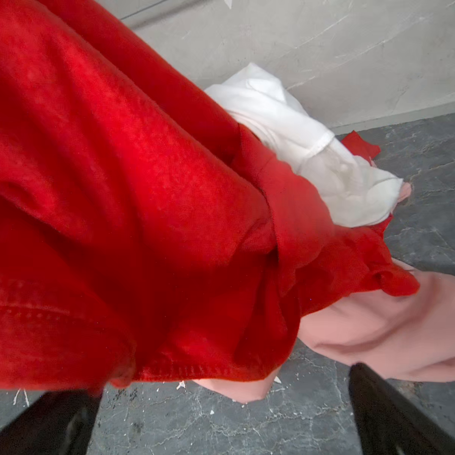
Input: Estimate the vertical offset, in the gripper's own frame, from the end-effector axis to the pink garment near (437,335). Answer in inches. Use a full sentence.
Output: The TCP, moving up or down in gripper coordinates to center on the pink garment near (437,335), needs to go 3.2 inches down.
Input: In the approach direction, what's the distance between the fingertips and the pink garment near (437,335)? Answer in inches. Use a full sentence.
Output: Along the gripper's pointing direction, the pink garment near (437,335) lies ahead of the fingertips by 3.3 inches.
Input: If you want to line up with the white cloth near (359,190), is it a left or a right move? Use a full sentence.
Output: Aligning the TCP with the white cloth near (359,190) requires a shift to the right.
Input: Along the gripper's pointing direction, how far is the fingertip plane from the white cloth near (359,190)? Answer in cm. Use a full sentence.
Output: For the fingertips to be even with the white cloth near (359,190), the arm must advance 18.0 centimeters.
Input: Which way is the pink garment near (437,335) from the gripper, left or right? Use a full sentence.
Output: Measured against the claw, the pink garment near (437,335) lies right.
